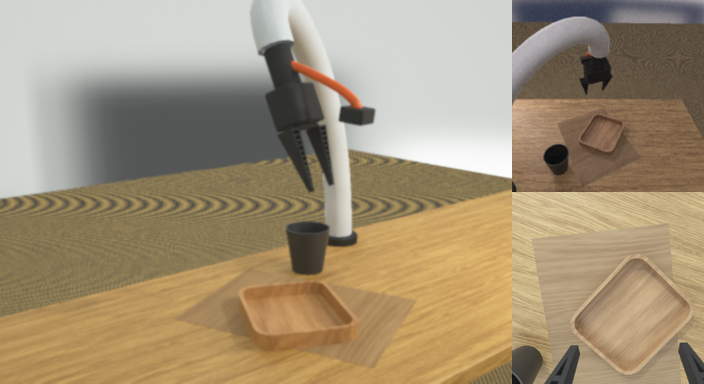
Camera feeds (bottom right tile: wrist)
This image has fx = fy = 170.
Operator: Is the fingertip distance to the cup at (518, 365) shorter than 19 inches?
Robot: yes
